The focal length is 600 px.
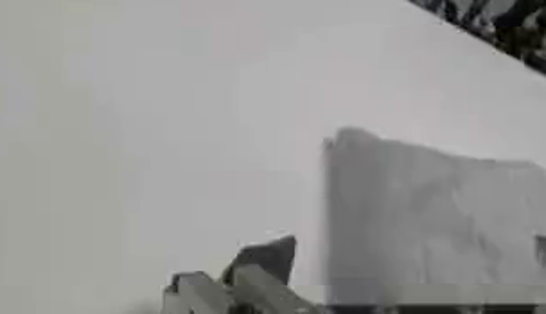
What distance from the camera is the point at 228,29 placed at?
388mm

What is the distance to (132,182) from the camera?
256mm

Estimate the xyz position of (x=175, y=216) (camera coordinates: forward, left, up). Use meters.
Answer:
(0.252, 0.038, -0.023)

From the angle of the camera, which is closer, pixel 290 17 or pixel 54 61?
pixel 54 61

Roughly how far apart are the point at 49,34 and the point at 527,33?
3.680 ft

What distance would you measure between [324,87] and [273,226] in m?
0.14

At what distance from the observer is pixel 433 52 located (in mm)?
542

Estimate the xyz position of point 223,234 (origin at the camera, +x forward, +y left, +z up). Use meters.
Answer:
(0.258, 0.019, -0.032)

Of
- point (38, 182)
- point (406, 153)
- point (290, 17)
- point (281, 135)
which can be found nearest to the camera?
point (38, 182)

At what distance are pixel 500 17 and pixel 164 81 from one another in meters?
0.96

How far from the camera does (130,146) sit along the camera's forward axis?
10.64 inches

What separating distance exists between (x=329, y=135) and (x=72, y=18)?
0.15m

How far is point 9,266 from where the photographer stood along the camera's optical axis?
207 mm

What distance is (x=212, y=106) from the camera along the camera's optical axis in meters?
0.32

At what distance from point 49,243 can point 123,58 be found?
12.4 cm

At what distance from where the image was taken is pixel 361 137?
1.200 feet

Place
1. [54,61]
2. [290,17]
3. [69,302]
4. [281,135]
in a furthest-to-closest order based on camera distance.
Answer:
1. [290,17]
2. [281,135]
3. [54,61]
4. [69,302]

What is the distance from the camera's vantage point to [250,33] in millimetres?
399

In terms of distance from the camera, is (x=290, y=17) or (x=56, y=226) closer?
(x=56, y=226)

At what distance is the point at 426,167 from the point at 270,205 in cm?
13.1

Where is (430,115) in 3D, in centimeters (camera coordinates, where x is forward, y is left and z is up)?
(43.5, -11.9, 3.1)

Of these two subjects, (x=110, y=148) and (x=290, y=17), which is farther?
(x=290, y=17)

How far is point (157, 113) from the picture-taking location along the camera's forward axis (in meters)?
0.29
